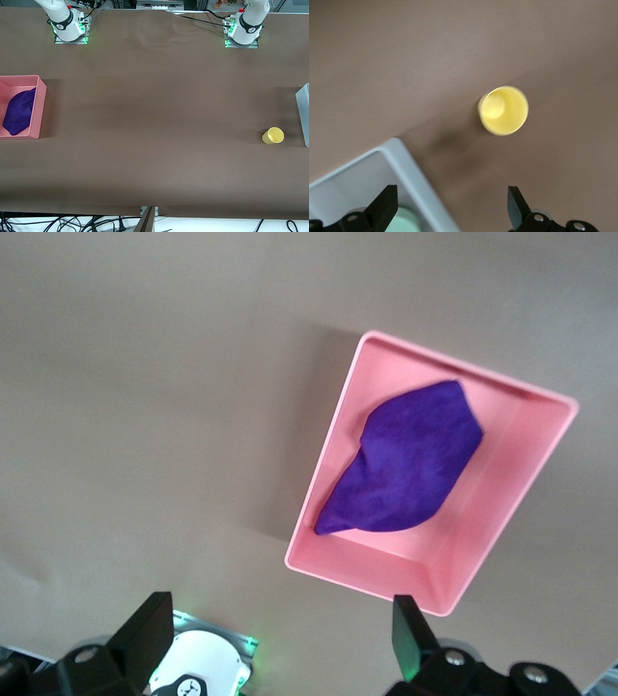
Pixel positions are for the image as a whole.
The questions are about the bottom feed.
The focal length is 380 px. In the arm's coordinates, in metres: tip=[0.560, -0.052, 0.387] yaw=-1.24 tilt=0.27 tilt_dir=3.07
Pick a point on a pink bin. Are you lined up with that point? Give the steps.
Pink bin: pixel (386, 568)
Spot straight below the gripper: (329, 408)
Error right in the image ≈ 0.089 m
Error up in the image ≈ -0.236 m
Image right, in the arm's axes = (cos(yaw), sin(yaw)) = (cos(-1.24), sin(-1.24)) = (0.325, -0.946)
Image up, in the arm's axes = (-sin(yaw), cos(yaw)) = (0.946, 0.325)
Move = error right · image right + error up · image up = 0.089 · (0.325, -0.946) + (-0.236) · (0.946, 0.325) = (-0.194, -0.161) m
New position = tip + move = (0.560, -0.052) + (-0.194, -0.161) = (0.366, -0.213) m
Distance to move = √((-0.194)² + (-0.161)²) = 0.252 m
Lined up (within 0.02 m)? 0.252 ≥ 0.02, so no
